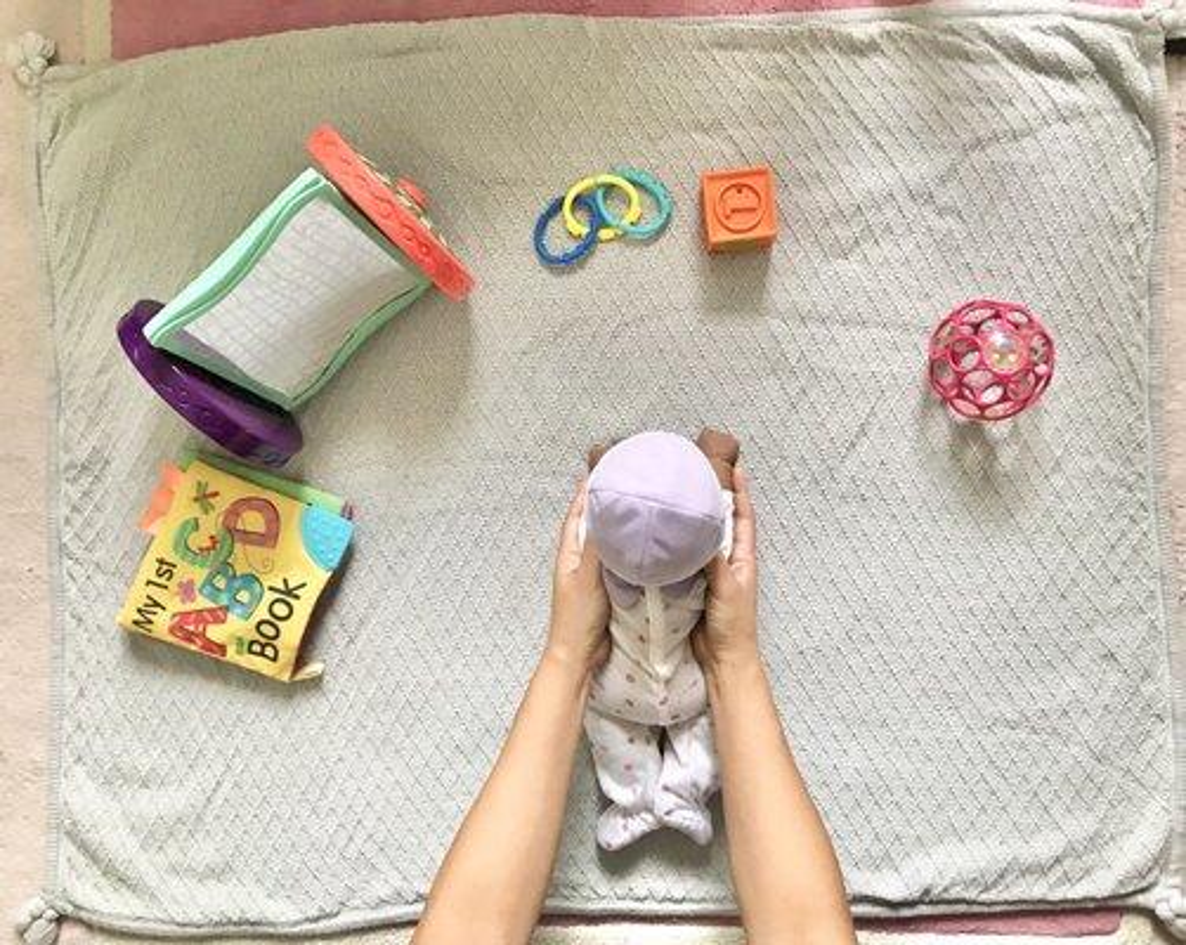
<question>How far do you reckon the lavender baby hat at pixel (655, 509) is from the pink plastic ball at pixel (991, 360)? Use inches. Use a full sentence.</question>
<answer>The straight-line distance between the lavender baby hat at pixel (655, 509) and the pink plastic ball at pixel (991, 360) is 13.1 in.</answer>
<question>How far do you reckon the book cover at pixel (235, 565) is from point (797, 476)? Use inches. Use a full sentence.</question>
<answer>The straight-line distance between the book cover at pixel (235, 565) and point (797, 476) is 18.0 in.</answer>
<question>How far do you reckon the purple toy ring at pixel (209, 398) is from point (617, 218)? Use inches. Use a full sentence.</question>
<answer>The straight-line distance between the purple toy ring at pixel (209, 398) and point (617, 218) is 13.9 in.</answer>
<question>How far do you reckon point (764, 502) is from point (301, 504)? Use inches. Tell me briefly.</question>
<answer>The straight-line distance between point (764, 502) and point (301, 504) is 14.6 in.</answer>
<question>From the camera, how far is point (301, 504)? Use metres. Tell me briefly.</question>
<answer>The distance between the lens and point (301, 504) is 1.552 m.</answer>
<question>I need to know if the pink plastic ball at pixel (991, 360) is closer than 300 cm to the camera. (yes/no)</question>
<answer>yes</answer>
